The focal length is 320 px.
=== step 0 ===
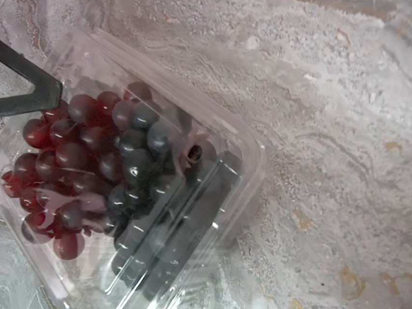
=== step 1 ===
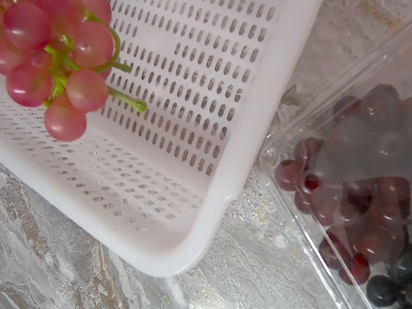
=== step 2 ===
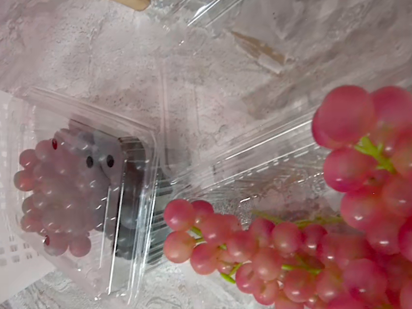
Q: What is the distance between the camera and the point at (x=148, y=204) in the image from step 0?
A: 17.3 cm
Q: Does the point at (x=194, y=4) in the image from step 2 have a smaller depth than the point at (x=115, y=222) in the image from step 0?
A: No
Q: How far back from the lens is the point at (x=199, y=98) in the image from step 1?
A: 30.0 cm
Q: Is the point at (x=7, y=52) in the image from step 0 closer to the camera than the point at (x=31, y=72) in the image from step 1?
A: No
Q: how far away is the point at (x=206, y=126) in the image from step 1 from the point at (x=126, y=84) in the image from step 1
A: 10.5 cm
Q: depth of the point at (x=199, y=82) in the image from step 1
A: 30.1 cm
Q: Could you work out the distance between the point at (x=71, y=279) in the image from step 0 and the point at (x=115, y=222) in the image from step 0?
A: 11.4 cm
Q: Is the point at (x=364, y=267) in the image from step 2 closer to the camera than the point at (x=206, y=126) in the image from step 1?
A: Yes
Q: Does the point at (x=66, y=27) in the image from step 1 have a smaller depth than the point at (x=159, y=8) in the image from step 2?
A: Yes
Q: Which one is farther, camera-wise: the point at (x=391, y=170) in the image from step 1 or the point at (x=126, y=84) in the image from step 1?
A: The point at (x=126, y=84) in the image from step 1
